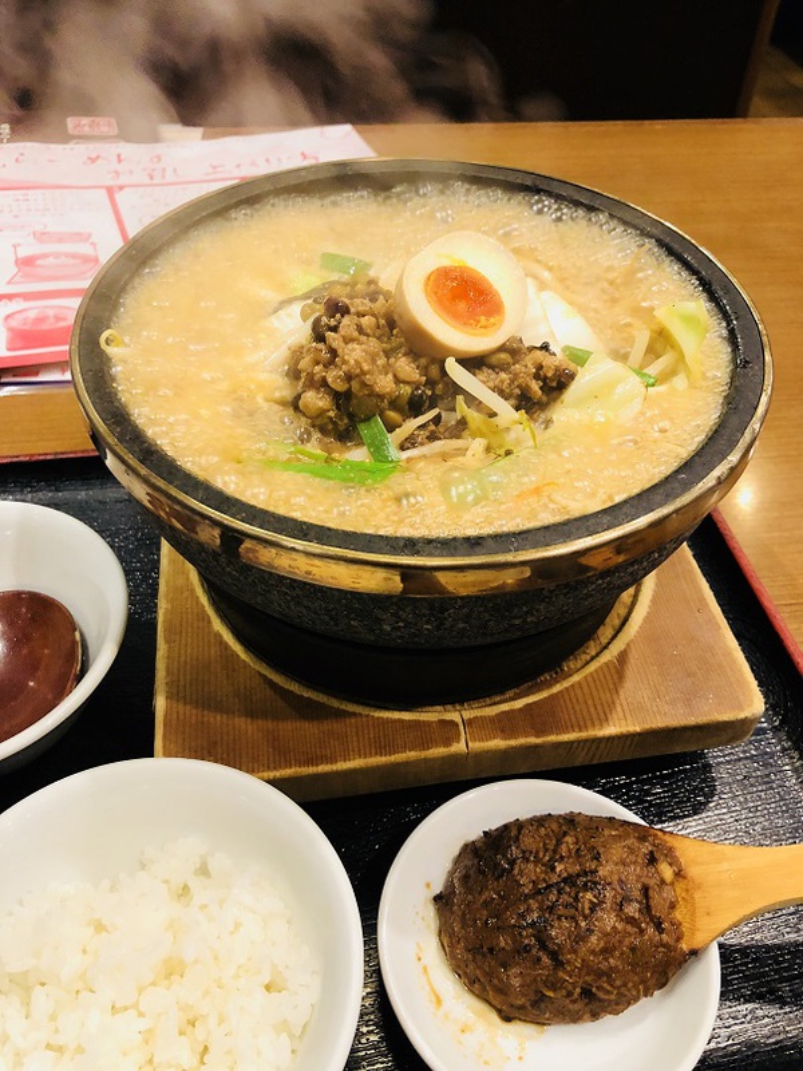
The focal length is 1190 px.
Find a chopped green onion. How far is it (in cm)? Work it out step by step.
Pixel: (329, 466)
Opposite edges: (261, 458), (392, 474)
Span in the image = sqrt((392 - 261)^2 + (474 - 458)^2) = 132 px
Actual span ≈ 3.9 cm
Depth = focal length * actual span / span in the image = 1190 * 3.9 / 132 = 35.2 cm
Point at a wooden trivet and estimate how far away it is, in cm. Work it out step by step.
Pixel: (509, 732)
Opposite edges: (155, 711), (755, 684)
Span in the image = sqrt((755 - 155)^2 + (711 - 684)^2) = 601 px
Actual span ≈ 19.1 cm
Depth = focal length * actual span / span in the image = 1190 * 19.1 / 601 = 37.8 cm
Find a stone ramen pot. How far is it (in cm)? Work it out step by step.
Pixel: (414, 583)
Opposite edges: (119, 481), (703, 513)
Span in the image = sqrt((703 - 119)^2 + (513 - 481)^2) = 585 px
Actual span ≈ 16.3 cm
Depth = focal length * actual span / span in the image = 1190 * 16.3 / 585 = 33.2 cm
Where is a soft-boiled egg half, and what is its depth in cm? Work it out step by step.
Pixel: (461, 296)
Opposite edges: (400, 328), (519, 264)
Span in the image = sqrt((519 - 400)^2 + (328 - 264)^2) = 135 px
Actual span ≈ 4.3 cm
Depth = focal length * actual span / span in the image = 1190 * 4.3 / 135 = 37.9 cm
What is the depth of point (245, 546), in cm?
31.3
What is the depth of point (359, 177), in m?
0.465
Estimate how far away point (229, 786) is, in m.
0.337
